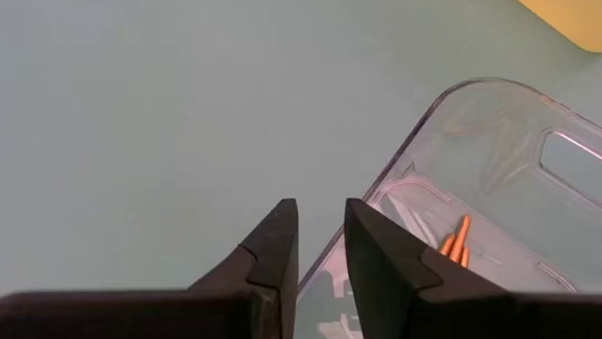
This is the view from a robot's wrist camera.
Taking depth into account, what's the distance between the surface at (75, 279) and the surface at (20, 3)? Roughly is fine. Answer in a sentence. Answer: The Euclidean distance from the surface at (75, 279) to the surface at (20, 3) measures 218 millimeters.
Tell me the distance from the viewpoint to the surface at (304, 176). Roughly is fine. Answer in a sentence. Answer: The depth of the surface at (304, 176) is 248 millimeters.
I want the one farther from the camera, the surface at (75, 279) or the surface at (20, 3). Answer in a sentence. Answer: From the camera's viewpoint, the farther of the surface at (75, 279) and the surface at (20, 3) is the surface at (20, 3).
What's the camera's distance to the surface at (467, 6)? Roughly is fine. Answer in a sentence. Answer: The depth at the surface at (467, 6) is 292 millimeters.
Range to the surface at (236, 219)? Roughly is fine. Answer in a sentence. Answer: The range from the camera to the surface at (236, 219) is 238 millimeters.
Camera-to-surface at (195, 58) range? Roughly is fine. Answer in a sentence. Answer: Looking through the camera, the surface at (195, 58) is about 267 millimeters away.
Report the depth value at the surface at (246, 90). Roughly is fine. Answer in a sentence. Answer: From the viewpoint of this photo, the surface at (246, 90) is 262 millimeters away.
